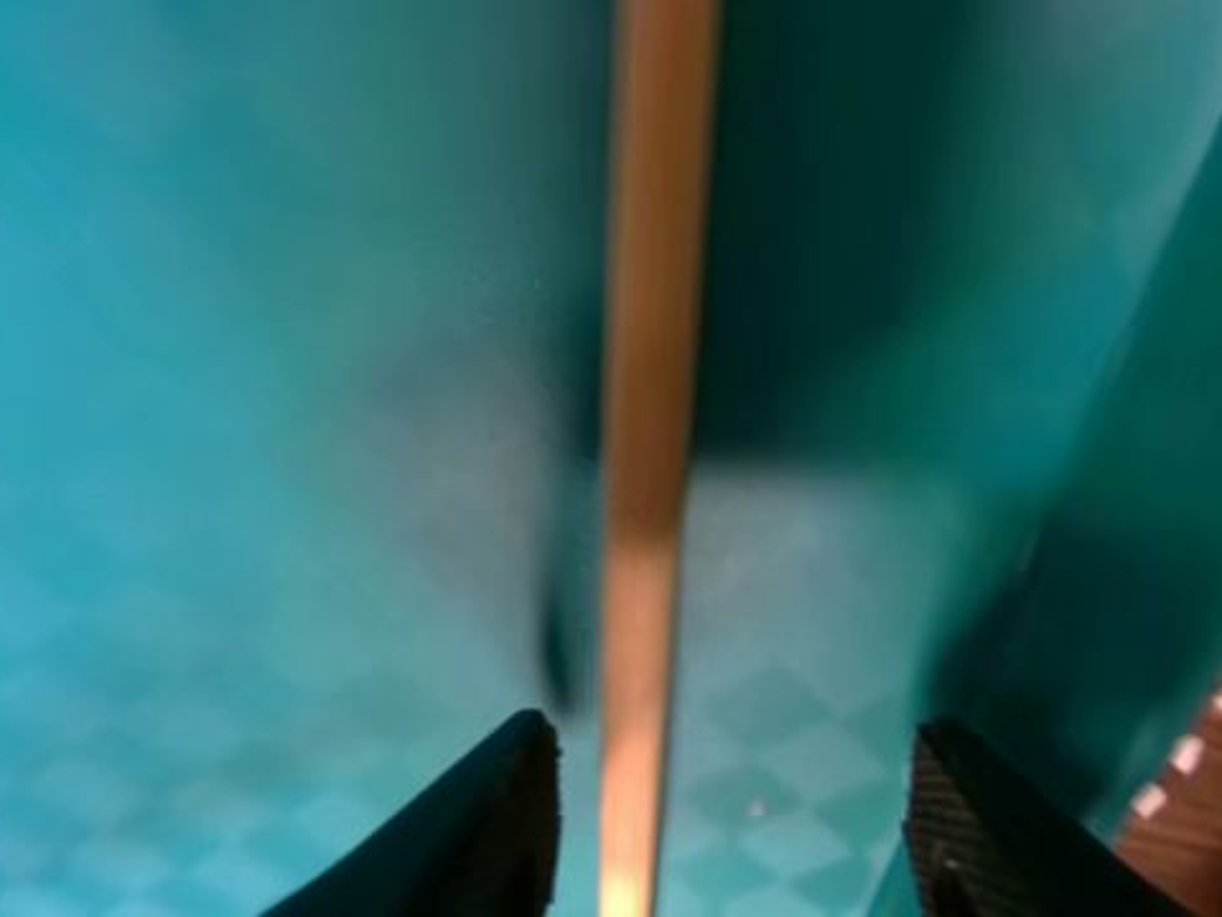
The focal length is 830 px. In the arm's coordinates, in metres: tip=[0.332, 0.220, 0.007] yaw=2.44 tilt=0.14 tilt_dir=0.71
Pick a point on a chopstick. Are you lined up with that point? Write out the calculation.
Chopstick: pixel (645, 383)
Spot straight below the gripper: (731, 703)
Error right in the image ≈ -0.008 m
Error up in the image ≈ 0.045 m
Image right, in the arm's axes = (cos(yaw), sin(yaw)) = (cos(2.44), sin(2.44)) = (-0.764, 0.645)
Image up, in the arm's axes = (-sin(yaw), cos(yaw)) = (-0.645, -0.764)
Move = error right × image right + error up × image up = -0.008 × (-0.764, 0.645) + 0.045 × (-0.645, -0.764) = (-0.023, -0.040) m
Goal = tip + move = (0.332, 0.220) + (-0.023, -0.040) = (0.309, 0.180) m
Length of the move = √((-0.023)² + (-0.040)²) = 0.046 m
Lined up (within 0.02 m)? 0.046 ≥ 0.02, so no
